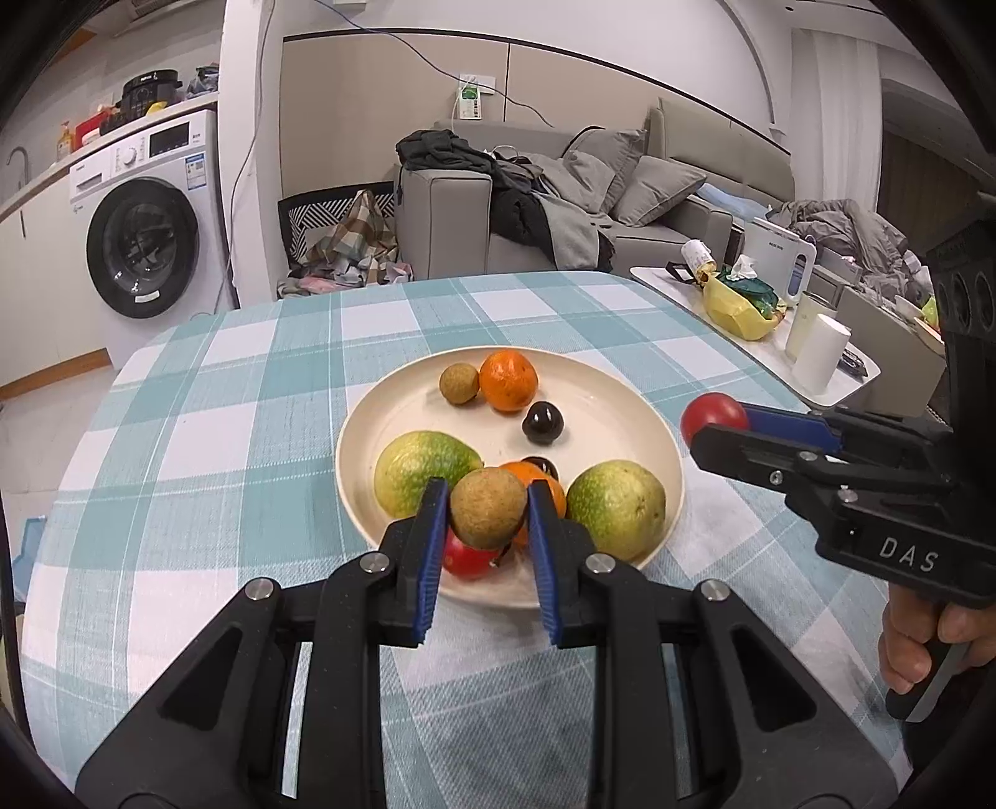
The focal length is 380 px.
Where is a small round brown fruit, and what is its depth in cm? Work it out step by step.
Location: (458, 383)
Opposite edges: (459, 363), (459, 404)
Size in the image = 404 - 363 = 41 px
Actual size ≈ 2.8 cm
Distance = focal length * actual size / size in the image = 380 * 2.8 / 41 = 26.0 cm
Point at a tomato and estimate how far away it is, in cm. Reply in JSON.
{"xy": [714, 408], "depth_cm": 13.6}
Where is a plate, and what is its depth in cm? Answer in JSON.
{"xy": [610, 422], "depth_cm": 25.6}
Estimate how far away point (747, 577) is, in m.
0.16
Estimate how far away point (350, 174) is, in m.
1.45
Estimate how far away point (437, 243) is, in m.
1.04
